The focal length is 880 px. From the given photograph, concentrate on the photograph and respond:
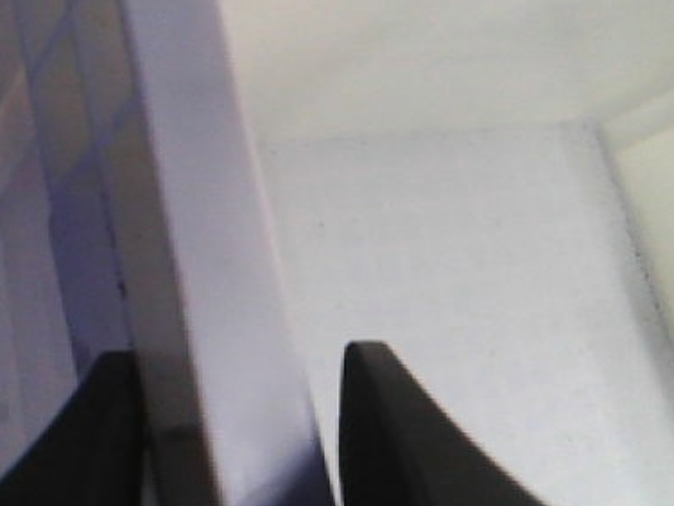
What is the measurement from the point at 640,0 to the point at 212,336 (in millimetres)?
298

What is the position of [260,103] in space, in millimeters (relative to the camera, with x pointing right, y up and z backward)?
(-29, 57, -333)

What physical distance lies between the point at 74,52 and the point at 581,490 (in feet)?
1.134

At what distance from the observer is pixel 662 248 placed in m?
0.471

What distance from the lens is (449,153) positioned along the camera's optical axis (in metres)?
0.430

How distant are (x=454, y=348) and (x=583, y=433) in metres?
0.075

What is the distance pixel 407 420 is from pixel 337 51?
229mm

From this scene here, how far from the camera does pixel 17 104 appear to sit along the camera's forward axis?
0.601 feet

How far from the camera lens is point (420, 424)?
97 millimetres

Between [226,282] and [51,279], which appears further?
[51,279]

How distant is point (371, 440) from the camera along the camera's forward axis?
10.0 cm

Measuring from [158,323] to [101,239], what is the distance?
20mm

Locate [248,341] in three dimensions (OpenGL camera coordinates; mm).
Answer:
(-10, -10, -100)

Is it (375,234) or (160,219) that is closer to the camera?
(160,219)

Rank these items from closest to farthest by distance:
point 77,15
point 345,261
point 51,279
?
point 77,15
point 51,279
point 345,261

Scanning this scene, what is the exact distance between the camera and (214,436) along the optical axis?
0.095 meters

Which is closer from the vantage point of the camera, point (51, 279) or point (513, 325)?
point (51, 279)

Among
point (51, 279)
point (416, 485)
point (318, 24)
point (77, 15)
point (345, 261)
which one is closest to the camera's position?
point (416, 485)

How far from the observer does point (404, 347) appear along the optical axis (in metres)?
0.380

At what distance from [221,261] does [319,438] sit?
0.87 inches

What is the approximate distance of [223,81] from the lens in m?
0.110

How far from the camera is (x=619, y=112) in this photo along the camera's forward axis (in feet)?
1.553

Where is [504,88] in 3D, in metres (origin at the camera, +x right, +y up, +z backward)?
(0.073, 0.072, -0.397)
